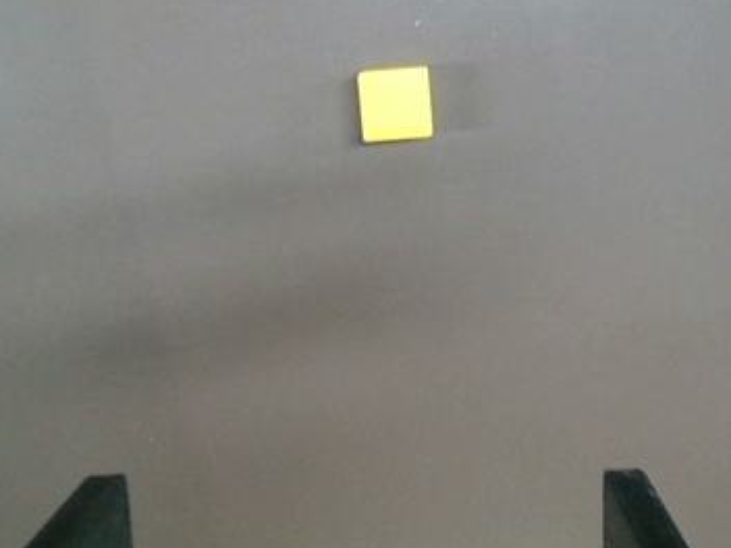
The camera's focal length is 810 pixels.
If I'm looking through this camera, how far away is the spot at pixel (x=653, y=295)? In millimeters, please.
636 millimeters

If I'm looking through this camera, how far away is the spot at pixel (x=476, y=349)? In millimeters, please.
660 millimeters

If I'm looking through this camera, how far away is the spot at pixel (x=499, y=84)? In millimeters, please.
596 millimeters

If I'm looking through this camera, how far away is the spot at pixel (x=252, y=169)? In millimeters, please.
629 millimeters

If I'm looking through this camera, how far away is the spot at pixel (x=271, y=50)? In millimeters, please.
601 millimeters

